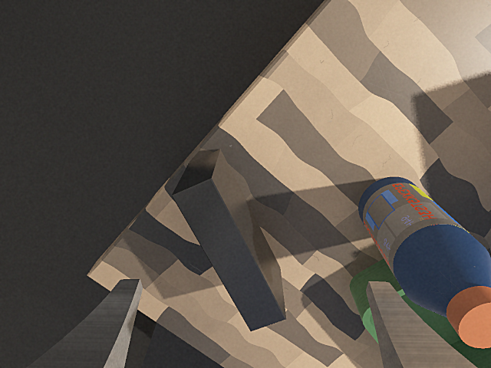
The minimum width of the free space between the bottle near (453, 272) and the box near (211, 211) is 9 cm.
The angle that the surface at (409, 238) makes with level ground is 89°.
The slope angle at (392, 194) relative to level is 90°.
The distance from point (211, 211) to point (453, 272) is 15 cm.
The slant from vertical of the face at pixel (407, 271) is 26°.
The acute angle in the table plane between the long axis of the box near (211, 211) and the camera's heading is 28°.
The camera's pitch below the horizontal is 69°.
